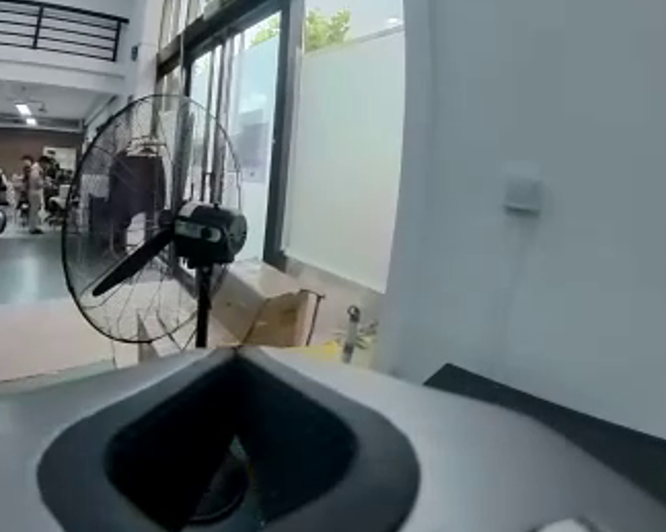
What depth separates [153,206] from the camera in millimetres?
712

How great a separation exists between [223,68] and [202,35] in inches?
21.42

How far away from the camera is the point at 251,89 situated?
6.231 ft

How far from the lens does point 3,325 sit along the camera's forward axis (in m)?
1.418

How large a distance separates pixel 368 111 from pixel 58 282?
3038 mm

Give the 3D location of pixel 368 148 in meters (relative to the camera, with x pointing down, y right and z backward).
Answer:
(-0.532, 0.184, -1.412)

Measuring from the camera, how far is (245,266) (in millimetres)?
1648

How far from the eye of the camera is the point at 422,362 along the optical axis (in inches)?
41.31

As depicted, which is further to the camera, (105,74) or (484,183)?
(105,74)

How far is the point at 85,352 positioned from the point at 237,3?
268.8cm

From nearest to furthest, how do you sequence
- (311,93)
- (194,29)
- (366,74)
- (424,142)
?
(424,142), (366,74), (311,93), (194,29)

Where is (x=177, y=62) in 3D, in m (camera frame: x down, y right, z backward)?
(-2.196, -1.585, -2.596)

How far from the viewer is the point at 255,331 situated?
4.431 feet

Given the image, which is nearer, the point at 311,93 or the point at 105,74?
the point at 311,93

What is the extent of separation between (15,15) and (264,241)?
4988 millimetres

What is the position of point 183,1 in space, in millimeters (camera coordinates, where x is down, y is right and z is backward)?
(-3027, -1533, -2454)

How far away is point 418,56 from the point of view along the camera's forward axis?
0.877 m

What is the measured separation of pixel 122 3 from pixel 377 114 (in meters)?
4.975

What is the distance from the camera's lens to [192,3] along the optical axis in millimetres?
2239

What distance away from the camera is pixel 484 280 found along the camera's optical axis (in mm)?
893

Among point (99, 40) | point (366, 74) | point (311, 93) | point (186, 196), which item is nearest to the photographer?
point (186, 196)

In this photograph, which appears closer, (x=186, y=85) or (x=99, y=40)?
(x=186, y=85)

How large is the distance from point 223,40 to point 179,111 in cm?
195.1
